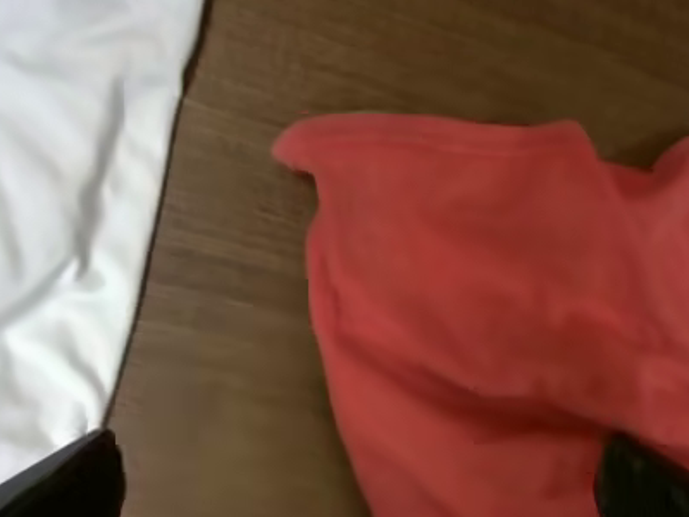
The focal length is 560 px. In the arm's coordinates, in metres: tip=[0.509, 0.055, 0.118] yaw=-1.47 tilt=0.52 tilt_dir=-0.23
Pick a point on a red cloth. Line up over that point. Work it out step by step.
Red cloth: pixel (564, 295)
Spot straight below the gripper: (302, 357)
Error right in the image ~ 0.110 m
Error up in the image ~ 0.024 m
Image right, in the arm's axes = (cos(yaw), sin(yaw)) = (cos(-1.47), sin(-1.47)) = (0.101, -0.995)
Image up, in the arm's axes = (-sin(yaw), cos(yaw)) = (0.995, 0.101)
Move = error right * image right + error up * image up = 0.110 * (0.101, -0.995) + 0.024 * (0.995, 0.101) = (0.035, -0.107) m
Goal = tip + move = (0.509, 0.055) + (0.035, -0.107) = (0.544, -0.052) m
Length of the move = sqrt(0.035**2 + (-0.107)**2) = 0.113 m
Already lined up (within 0.02 m)? 0.113 >= 0.02, so no
